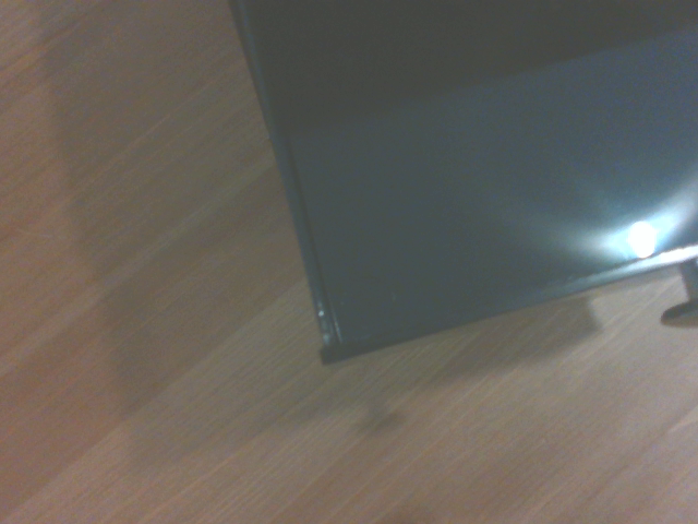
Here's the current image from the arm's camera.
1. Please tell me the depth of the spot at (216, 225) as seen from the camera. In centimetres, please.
Somewhere near 27.8 centimetres.
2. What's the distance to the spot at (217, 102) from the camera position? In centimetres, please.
Maybe 28.7 centimetres.
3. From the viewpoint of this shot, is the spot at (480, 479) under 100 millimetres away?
No.
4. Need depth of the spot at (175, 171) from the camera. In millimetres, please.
282 millimetres.
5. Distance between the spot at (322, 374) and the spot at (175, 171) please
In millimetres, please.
They're about 107 millimetres apart.
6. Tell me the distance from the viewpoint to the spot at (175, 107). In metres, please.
Roughly 0.287 metres.
